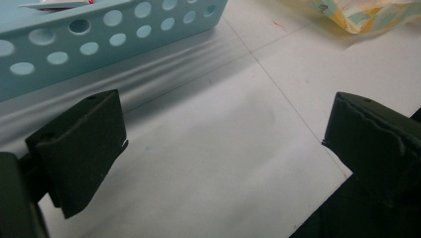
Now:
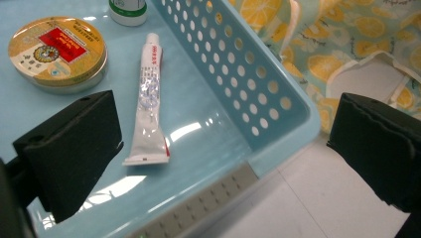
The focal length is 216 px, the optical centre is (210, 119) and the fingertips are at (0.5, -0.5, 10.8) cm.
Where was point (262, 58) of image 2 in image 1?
out of view
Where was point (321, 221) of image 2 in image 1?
[301, 109]
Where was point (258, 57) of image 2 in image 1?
out of view
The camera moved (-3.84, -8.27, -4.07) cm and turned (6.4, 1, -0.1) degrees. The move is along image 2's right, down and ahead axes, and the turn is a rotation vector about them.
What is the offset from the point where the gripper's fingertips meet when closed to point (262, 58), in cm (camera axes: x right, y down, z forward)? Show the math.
Same point in image 1: out of view, so can't triangulate
Depth ≈ 15.6 cm
Right of the camera = (x - centre x) * depth / focal length = (262 - 210) * 15.6 / 216 = 3.8 cm
Down from the camera = (y - centre y) * depth / focal length = (58 - 119) * 15.6 / 216 = -4.4 cm
Offset = (right, down, depth) - fingertips = (3.8, -4.4, 15.6) - (0.5, -0.5, 10.8) = (3.3, -3.9, 4.8) cm
Is that point where the fingertips would close? no
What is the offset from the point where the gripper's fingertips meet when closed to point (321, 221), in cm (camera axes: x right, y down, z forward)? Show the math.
Same point in image 1: (301, 109)
Lens distortion: small
Corrected for the turn = (301, 109) rotated by (-6.4, -1, 0.1) degrees = (297, 133)
Parallax in y = 133 - 221 = -88 px
Pixels from centre = 133 - 119 = 14 px
Depth = (focal length * move down - pixels from centre * move ahead) / parallax = (216 * (-8.27) - 14 * (-4.07)) / (-88) = (-1786.32 - (-56.98)) / (-88) = -1729.34 / (-88) = 19.7 cm
Right of the camera ≈ 10.2 cm
Down from the camera ≈ 9.5 cm
Offset = (right, down, depth) - fingertips = (10.2, 9.5, 19.7) - (0.5, -0.5, 10.8) = (9.7, 10.0, 8.9) cm
Is that point where the fingertips would close? no
